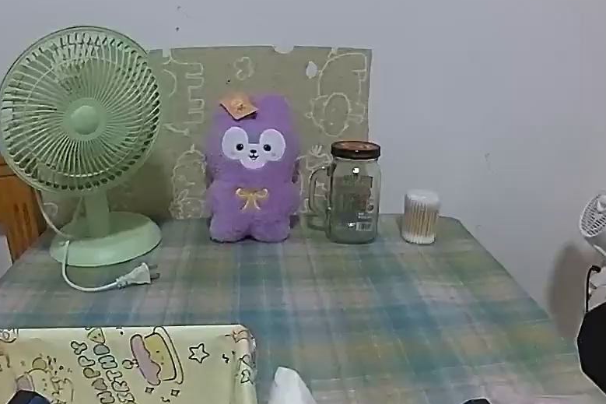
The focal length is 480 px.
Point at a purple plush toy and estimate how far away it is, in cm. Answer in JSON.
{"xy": [250, 155], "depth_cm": 67.2}
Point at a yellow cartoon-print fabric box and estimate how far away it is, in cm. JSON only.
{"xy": [116, 373], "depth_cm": 32.9}
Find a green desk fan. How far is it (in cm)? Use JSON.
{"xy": [77, 113], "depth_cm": 51.4}
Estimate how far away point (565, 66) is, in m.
0.680
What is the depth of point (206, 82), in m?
0.711
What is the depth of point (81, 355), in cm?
32.3
